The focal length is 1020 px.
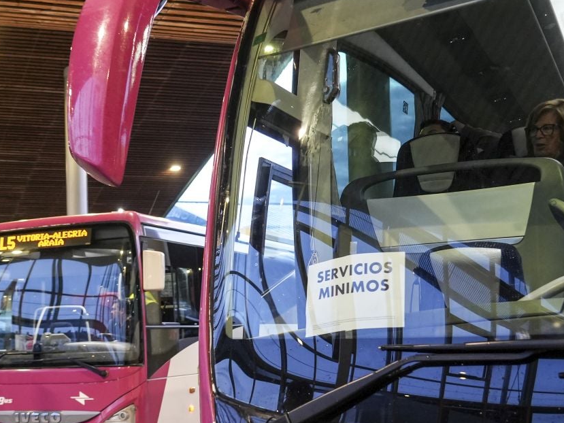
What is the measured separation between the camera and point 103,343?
10.2 metres

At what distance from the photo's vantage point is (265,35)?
3.08 metres

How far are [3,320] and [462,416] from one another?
8998mm

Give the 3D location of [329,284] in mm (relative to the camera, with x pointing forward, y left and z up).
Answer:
(2551, -116, -182)

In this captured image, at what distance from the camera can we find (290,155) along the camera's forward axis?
9.47ft

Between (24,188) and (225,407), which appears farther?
(24,188)

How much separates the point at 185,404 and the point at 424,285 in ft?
29.4

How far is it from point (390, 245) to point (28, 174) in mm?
29216

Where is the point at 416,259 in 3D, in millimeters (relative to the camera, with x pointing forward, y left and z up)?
(2495, -318, -117)

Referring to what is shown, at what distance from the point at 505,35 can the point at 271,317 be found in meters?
0.95

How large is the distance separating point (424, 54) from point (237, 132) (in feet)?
1.86

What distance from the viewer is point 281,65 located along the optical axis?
3.01 metres

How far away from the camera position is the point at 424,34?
2859mm

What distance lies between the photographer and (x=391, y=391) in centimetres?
229

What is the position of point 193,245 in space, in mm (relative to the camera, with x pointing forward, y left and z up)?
(11870, 1032, -400)

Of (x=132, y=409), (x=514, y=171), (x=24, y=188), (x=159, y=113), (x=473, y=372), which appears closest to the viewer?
(x=473, y=372)

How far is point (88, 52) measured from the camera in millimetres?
2782

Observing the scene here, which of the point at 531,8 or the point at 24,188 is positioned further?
the point at 24,188

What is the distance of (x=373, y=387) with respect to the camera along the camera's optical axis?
2.30 m

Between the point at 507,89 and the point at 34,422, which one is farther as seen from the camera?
the point at 34,422

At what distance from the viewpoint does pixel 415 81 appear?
2.86 m

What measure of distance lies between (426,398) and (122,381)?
8.09 metres

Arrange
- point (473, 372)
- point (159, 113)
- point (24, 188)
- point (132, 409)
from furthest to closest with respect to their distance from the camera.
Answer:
point (24, 188), point (159, 113), point (132, 409), point (473, 372)
